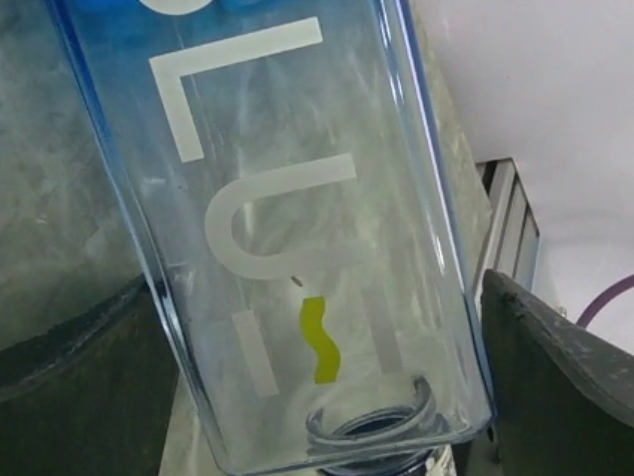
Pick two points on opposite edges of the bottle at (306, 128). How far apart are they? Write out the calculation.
Physical size ≈ 5.6 cm
Endpoints: (109, 173), (428, 101)
Apparent size = sqrt((428 - 109)^2 + (173 - 101)^2) = 327 px
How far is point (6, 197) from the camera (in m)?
0.125
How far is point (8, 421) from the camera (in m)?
0.069
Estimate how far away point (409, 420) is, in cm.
12.5
